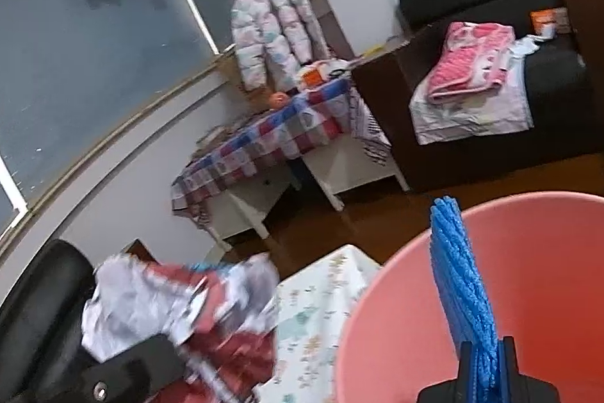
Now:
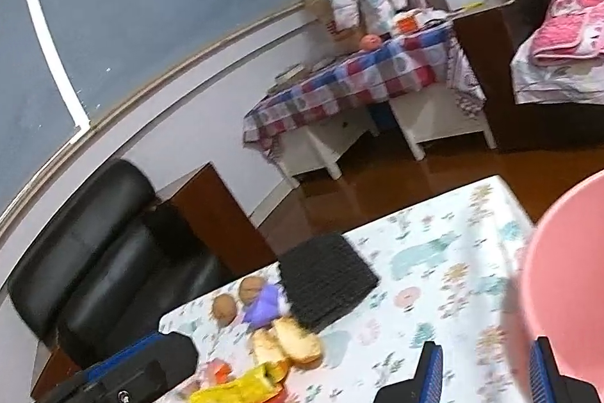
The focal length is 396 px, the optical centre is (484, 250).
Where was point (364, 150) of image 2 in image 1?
[290, 204]
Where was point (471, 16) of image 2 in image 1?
[368, 63]
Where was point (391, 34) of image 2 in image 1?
[298, 89]
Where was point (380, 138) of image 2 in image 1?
[303, 192]
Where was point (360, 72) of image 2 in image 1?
[271, 131]
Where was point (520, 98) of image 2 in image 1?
[423, 139]
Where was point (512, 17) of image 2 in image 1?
[408, 59]
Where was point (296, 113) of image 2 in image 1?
[218, 178]
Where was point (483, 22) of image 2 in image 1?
[380, 67]
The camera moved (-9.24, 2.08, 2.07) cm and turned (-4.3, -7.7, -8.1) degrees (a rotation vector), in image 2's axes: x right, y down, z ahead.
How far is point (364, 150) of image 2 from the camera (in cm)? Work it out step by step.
Match in image 1: (290, 204)
Lens distortion: too large to triangulate
Estimated depth ≈ 205.4 cm
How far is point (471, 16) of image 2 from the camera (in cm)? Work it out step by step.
Match in image 1: (368, 63)
Lens distortion: too large to triangulate
Estimated depth ≈ 110.2 cm
